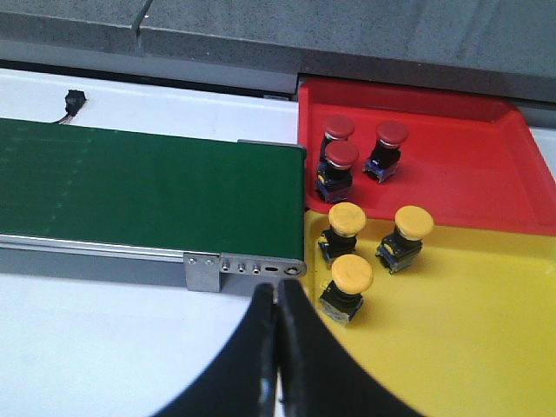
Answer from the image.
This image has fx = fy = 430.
Input: What's the range from the camera to the surface at column 174, row 97? In centimetres, please. Just the number.
Output: 63
Input: The red tray at column 460, row 166 — depth? In centimetres, please. Just the number.
Output: 59
Input: Depth of the yellow tray at column 460, row 340 from the viewer? In centimetres, please. Just the number.
Output: 43
